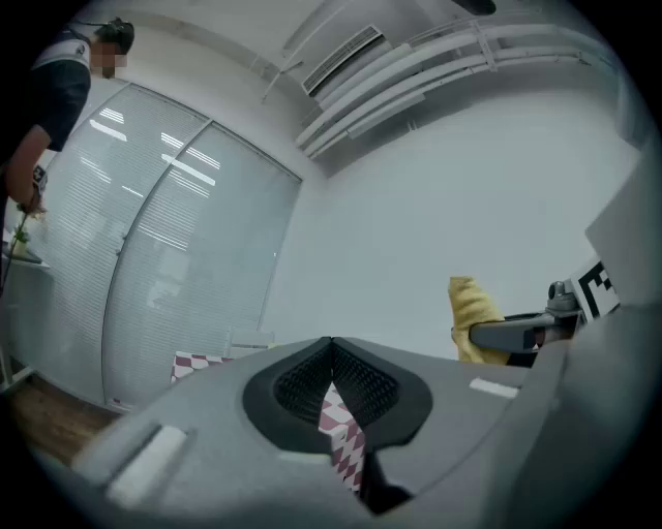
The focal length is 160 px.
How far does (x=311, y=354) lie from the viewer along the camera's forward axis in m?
0.080

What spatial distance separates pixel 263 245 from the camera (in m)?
1.195

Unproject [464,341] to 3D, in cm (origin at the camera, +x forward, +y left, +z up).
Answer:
(14.4, -16.3, -9.6)

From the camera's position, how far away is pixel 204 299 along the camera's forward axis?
84.0 cm

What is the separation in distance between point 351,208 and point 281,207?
0.631 meters

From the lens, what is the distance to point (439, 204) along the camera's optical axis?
0.767m

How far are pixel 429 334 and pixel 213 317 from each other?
1249 mm

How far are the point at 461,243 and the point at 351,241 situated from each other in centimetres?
71.4

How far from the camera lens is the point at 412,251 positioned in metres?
0.796

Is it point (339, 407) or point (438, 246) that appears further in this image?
point (438, 246)

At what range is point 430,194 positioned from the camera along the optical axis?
823 mm

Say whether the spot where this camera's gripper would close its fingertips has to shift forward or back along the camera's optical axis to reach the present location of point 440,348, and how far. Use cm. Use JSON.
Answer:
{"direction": "forward", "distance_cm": 42.5}

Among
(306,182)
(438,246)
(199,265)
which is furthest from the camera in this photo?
(306,182)

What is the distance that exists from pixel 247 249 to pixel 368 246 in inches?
34.84

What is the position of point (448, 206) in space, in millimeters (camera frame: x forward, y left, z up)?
(725, -652, 318)

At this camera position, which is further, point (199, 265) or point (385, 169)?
point (385, 169)

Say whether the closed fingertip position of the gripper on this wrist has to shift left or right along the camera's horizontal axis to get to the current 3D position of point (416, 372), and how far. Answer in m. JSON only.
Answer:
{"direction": "right", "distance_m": 0.031}

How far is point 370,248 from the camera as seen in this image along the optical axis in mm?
999

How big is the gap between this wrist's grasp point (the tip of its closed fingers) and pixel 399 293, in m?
0.743

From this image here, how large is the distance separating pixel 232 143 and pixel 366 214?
1.328m

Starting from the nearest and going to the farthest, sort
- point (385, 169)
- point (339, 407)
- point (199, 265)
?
point (339, 407)
point (199, 265)
point (385, 169)

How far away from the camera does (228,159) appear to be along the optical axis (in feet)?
3.296

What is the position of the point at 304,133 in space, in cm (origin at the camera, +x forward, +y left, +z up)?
(142.7, 29.6, 143.5)

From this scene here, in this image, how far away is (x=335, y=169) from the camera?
1880 millimetres

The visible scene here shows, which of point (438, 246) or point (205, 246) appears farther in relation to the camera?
point (205, 246)

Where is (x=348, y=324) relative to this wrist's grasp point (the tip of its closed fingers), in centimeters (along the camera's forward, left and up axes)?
(78.2, -9.1, -31.8)

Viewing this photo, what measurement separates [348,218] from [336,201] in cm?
32.8
